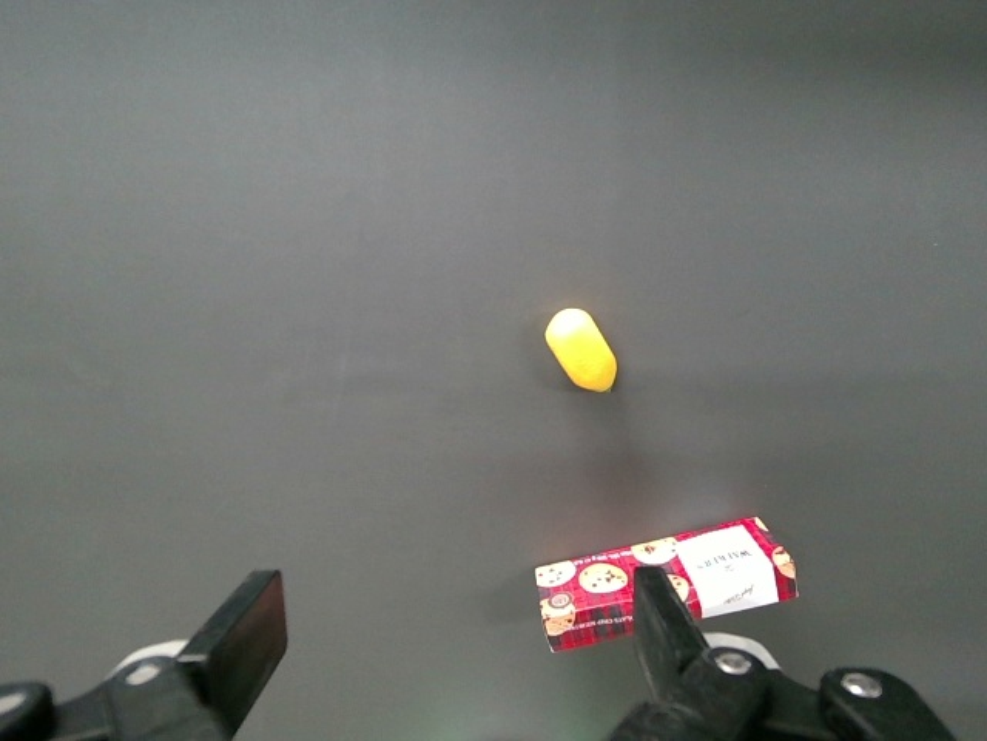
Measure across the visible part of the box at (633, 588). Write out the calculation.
True span: about 24.7 cm
Edges: (541, 610), (787, 554)
Span in pixels = sqrt((787 - 541)^2 + (610 - 554)^2) = 252 px
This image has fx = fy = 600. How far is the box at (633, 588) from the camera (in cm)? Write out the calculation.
Distance from the camera = focal length * true span / span in pixels = 600 * 24.7 / 252 = 58.8 cm
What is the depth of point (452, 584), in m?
0.633
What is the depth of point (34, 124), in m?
0.536
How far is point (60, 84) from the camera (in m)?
0.528
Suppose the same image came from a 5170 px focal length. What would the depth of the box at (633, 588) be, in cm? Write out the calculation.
Distance from the camera = focal length * true span / span in pixels = 5170 * 24.7 / 252 = 506.7 cm
